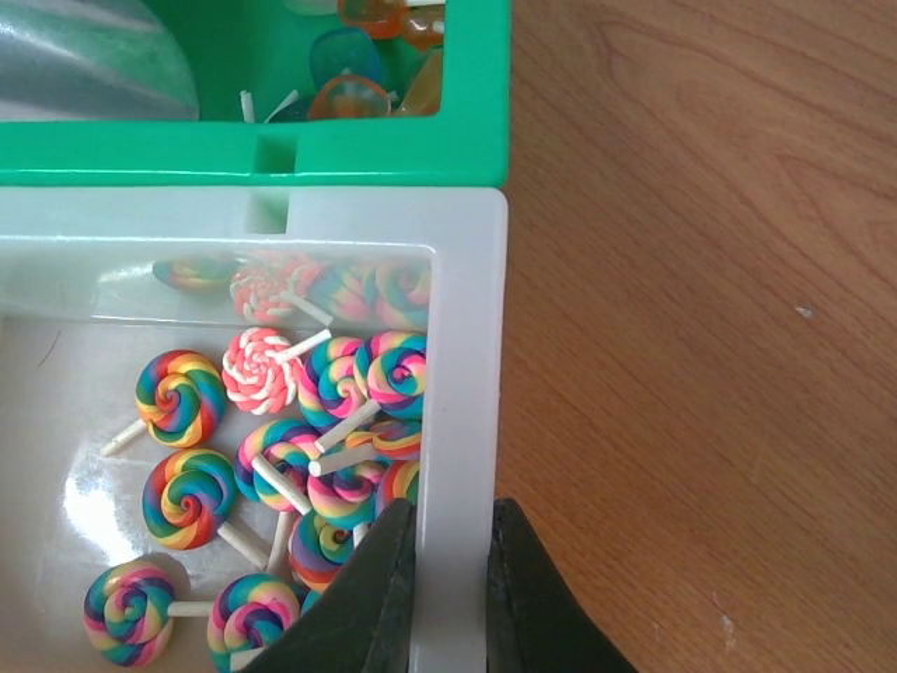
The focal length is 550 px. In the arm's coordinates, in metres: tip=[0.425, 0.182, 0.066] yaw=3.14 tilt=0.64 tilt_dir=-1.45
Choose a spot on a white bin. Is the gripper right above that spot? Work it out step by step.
White bin: pixel (88, 316)
Where the gripper would land: (455, 530)
Gap right in the image ≈ -0.111 m
Gap up in the image ≈ 0.049 m
Image right, in the arm's axes = (cos(yaw), sin(yaw)) = (cos(3.14), sin(3.14)) = (-1.000, 0.002)
Image up, in the arm's axes = (-sin(yaw), cos(yaw)) = (-0.002, -1.000)
Move = gap right · image right + gap up · image up = -0.111 · (-1.000, 0.002) + 0.049 · (-0.002, -1.000) = (0.111, -0.049) m
Goal = tip + move = (0.425, 0.182) + (0.111, -0.049) = (0.536, 0.133) m
Length of the move = √(0.111² + (-0.049)²) = 0.121 m
Lined up (within 0.02 m)? 0.121 ≥ 0.02, so no
